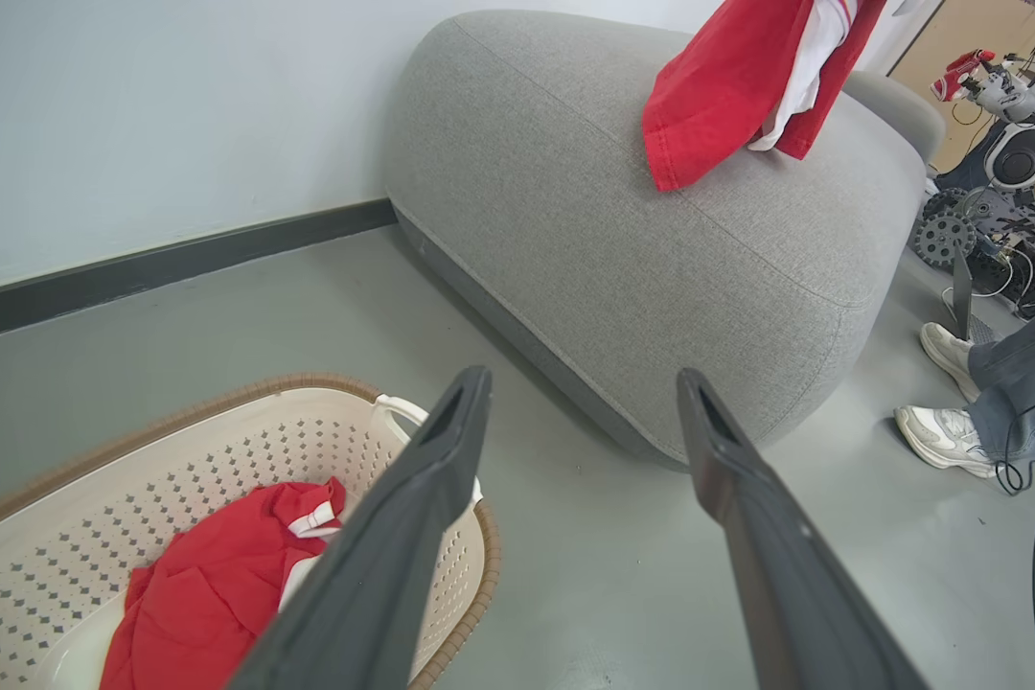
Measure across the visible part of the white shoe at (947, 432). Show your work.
Physical size ≈ 11.5 cm
Edge pixels: (939, 468), (953, 409)
Apparent size = √((953 - 939)² + (468 - 409)²) = 61 px
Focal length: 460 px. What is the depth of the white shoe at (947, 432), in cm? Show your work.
Depth = focal length × physical size / apparent size = 460 × 11.5 / 61 = 86.7 cm
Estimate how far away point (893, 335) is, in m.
1.170
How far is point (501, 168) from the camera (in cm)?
44.4
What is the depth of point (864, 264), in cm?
42.0
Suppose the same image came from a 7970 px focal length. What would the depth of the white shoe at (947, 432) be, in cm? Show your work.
Depth = focal length × physical size / apparent size = 7970 × 11.5 / 61 = 1502.5 cm
